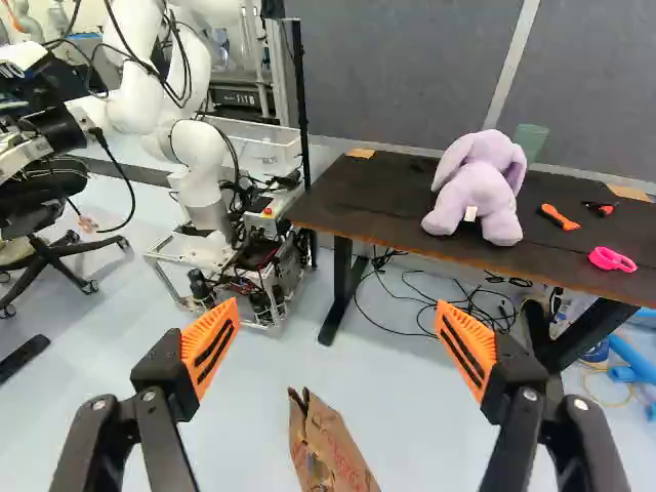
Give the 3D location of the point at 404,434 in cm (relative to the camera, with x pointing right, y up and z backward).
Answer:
(23.0, -60.4, -83.4)

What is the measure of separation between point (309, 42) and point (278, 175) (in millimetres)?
531

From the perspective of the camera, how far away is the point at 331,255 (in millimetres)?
1498

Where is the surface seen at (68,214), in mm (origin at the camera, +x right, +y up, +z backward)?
(-2016, 323, -1782)

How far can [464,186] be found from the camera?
0.541 meters

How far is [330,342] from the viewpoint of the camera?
41.59 inches

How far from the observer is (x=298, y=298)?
124.9 centimetres

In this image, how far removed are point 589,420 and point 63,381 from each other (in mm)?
1525

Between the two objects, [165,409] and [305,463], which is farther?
[305,463]

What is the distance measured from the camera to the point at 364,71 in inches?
37.00

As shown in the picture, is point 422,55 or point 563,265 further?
point 422,55

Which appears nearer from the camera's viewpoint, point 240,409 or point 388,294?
point 240,409

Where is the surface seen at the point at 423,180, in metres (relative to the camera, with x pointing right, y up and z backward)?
(0.291, 0.256, -0.819)

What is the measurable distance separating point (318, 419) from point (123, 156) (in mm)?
3411

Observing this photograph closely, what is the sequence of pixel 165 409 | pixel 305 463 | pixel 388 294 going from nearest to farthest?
pixel 165 409
pixel 305 463
pixel 388 294

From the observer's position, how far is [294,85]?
95.8 centimetres

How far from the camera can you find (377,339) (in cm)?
108.9

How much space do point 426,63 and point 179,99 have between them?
2.708 feet

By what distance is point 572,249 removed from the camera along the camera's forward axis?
1.845 ft

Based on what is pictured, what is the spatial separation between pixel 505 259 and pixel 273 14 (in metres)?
0.847

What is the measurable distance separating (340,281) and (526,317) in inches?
36.62

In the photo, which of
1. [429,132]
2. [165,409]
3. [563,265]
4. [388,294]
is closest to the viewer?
[165,409]

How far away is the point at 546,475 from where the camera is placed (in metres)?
0.750
